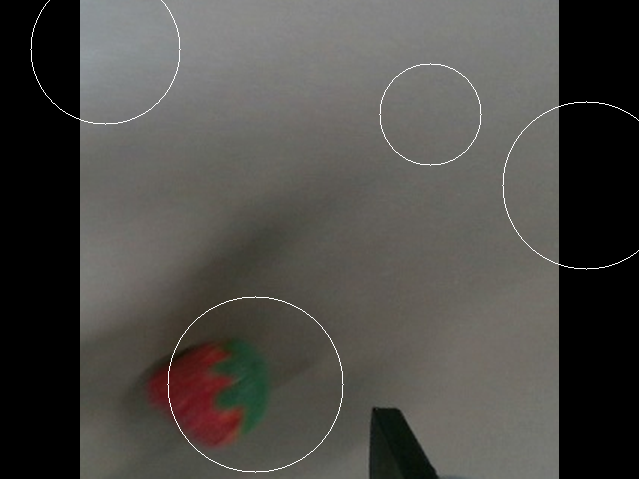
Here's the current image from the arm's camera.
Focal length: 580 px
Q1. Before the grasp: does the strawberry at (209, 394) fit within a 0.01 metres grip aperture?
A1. No

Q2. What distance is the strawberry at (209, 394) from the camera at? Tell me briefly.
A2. 0.171 metres from the camera.

